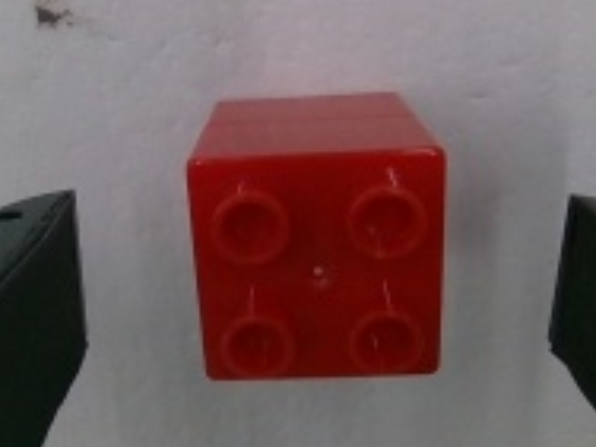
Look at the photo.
### Compute the depth of the red brick at 315,239 in camera coordinates. In m, please.
0.080 m

### Identify the one closer to the camera: the spot at 369,210 or the spot at 90,36.
the spot at 369,210

### Range to the spot at 112,261? In m, please.
0.124 m

### How far away does the spot at 172,401 sit from the point where this was shot? In m, please.
0.135 m

### What's the distance from my viewpoint to the spot at 492,188? In m, please.
0.122 m

### Which is farther from the spot the photo was taken from, the spot at 404,429 or the spot at 378,185?
the spot at 404,429

